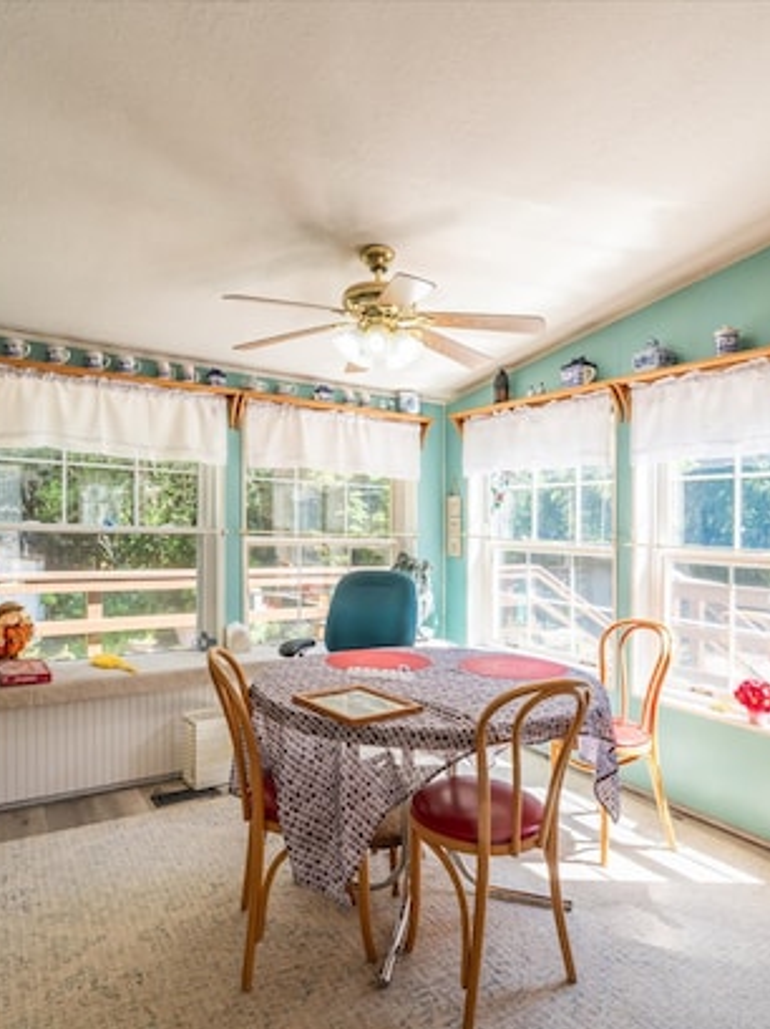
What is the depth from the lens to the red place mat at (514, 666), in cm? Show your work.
Opposite edges: (461, 661), (569, 673)
Physical size parallel to the image plane ≈ 40.7 cm
Size in the image = √((569 − 461)² + (673 − 661)²) = 109 px
Focal length ≈ 680 px
Distance from the camera = focal length × physical size / size in the image = 680 × 40.7 / 109 = 253.9 cm
